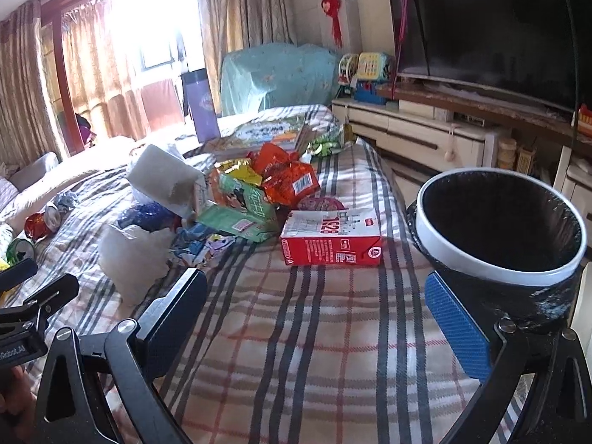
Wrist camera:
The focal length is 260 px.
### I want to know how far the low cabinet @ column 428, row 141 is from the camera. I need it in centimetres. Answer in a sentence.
The estimated depth of the low cabinet @ column 428, row 141 from the camera is 119.6 centimetres.

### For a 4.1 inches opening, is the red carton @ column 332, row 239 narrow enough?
Yep

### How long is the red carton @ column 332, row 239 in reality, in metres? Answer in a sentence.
The object referred to as the red carton @ column 332, row 239 is roughly 0.083 metres long.

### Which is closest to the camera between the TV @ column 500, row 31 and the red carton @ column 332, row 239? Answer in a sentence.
Out of the TV @ column 500, row 31 and the red carton @ column 332, row 239, closest to the camera is the red carton.

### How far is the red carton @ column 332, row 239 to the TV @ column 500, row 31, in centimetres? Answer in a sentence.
distance from the red carton @ column 332, row 239 to the TV @ column 500, row 31 is roughly 125.6 centimetres

